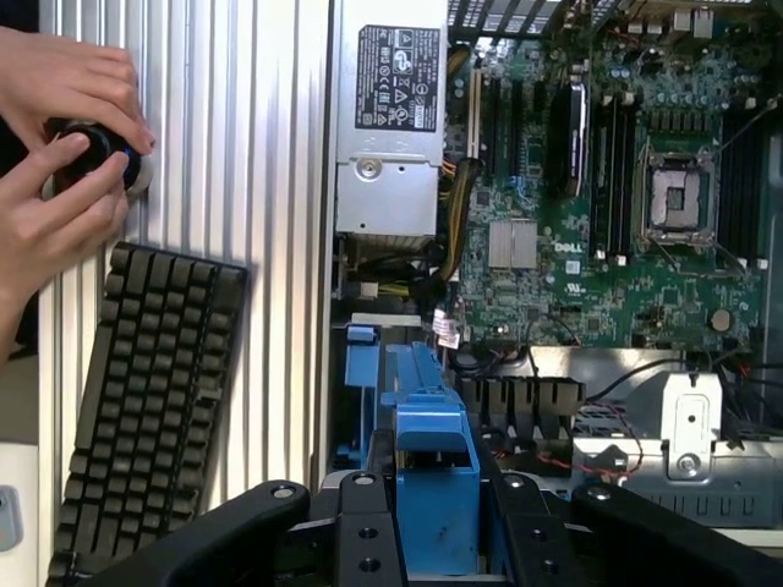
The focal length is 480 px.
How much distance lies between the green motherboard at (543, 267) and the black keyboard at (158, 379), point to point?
Approximately 370 mm
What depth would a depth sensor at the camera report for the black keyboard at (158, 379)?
Approximately 434 mm
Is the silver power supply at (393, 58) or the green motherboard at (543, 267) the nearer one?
The silver power supply
